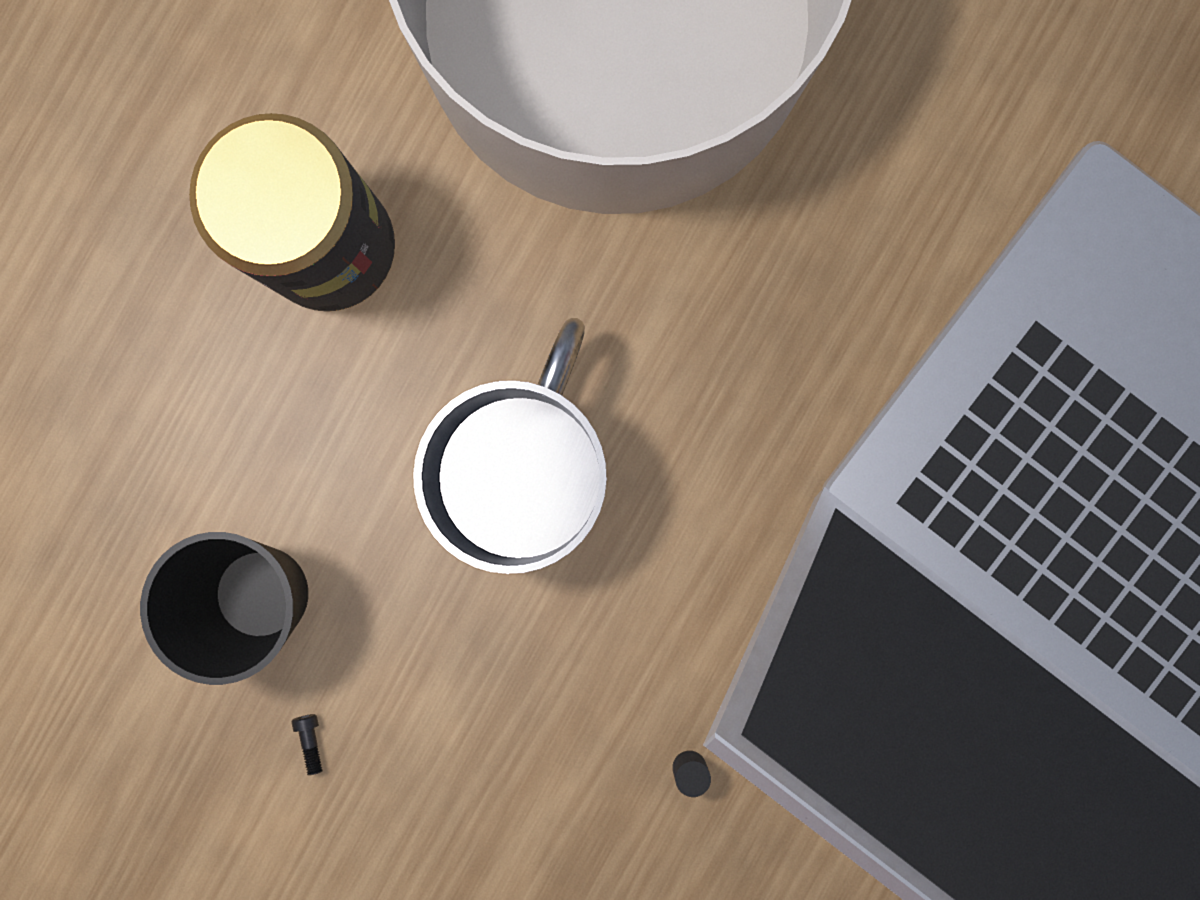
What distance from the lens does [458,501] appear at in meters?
0.66

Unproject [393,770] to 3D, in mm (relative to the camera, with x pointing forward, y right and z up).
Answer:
(658, -101, -156)

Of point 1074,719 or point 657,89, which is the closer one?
point 1074,719

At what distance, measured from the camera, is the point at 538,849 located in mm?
657

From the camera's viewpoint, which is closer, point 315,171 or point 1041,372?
point 315,171

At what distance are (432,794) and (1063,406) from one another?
35.8 centimetres

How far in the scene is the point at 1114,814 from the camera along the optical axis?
581 mm

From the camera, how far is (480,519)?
657 mm

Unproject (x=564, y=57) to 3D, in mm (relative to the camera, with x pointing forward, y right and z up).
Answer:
(663, -17, 192)

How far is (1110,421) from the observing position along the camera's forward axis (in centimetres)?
65.0

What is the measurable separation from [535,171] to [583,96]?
84mm

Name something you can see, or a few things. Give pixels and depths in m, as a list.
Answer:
- can (291, 212): 0.542 m
- cup (221, 606): 0.656 m

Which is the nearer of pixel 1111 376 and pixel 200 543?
pixel 200 543

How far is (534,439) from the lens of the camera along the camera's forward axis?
0.66 metres

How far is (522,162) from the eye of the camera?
58.9cm

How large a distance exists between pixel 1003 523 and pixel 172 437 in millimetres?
405

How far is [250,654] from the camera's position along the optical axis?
2.029ft

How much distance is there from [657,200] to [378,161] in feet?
0.46
